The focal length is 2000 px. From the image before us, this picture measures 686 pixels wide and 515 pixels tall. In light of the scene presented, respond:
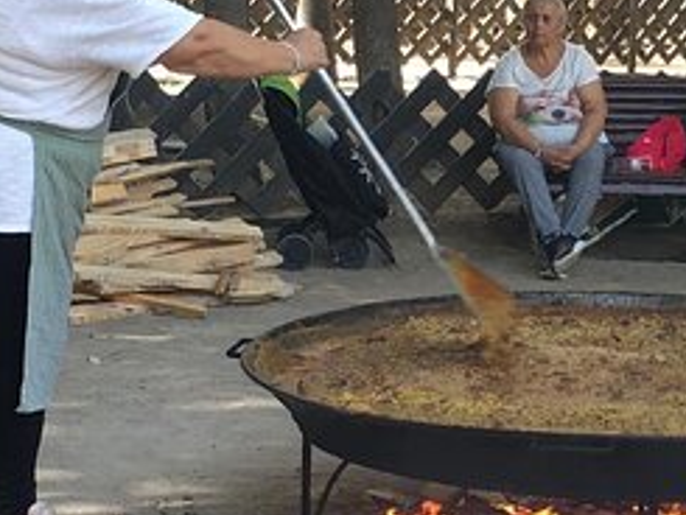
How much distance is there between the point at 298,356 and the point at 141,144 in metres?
4.27

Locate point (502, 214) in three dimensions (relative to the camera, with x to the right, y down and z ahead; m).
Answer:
(0.83, -0.23, 10.34)

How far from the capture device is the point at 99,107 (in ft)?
15.0

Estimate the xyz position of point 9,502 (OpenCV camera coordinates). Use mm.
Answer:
(-775, 573, 4765)

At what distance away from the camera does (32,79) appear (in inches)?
174

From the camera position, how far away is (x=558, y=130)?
904 cm

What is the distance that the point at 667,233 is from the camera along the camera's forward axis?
965 cm

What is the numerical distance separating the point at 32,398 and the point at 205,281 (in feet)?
11.7

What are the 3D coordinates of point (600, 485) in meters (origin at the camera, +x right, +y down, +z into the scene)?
(0.52, 0.46, 3.99)

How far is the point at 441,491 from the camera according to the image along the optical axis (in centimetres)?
536

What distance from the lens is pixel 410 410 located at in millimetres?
4245

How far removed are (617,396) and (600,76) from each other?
16.8 feet

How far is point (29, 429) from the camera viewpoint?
470 centimetres

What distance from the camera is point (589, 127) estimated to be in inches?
350

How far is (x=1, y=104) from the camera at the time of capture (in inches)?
174
